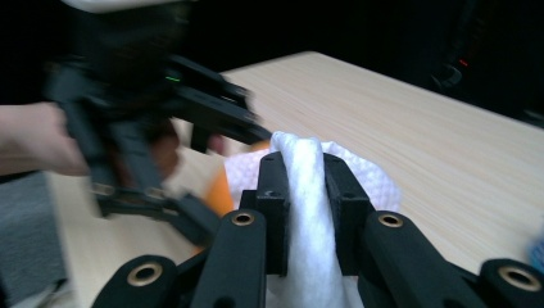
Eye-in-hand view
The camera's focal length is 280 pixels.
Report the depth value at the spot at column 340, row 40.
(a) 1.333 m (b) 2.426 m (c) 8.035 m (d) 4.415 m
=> a
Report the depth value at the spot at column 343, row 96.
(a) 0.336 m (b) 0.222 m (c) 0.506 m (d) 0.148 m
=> c
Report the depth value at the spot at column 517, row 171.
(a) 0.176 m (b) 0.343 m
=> b
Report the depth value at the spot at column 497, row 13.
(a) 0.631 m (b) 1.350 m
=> b
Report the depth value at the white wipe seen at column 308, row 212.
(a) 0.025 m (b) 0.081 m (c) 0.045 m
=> b
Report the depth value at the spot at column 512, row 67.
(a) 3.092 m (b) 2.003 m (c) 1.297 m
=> c
